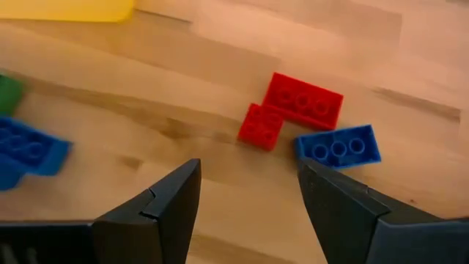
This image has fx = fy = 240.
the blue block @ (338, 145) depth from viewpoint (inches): 8
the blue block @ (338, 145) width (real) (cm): 3
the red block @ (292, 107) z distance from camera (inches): 8
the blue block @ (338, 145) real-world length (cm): 7
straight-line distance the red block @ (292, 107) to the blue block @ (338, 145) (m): 0.05
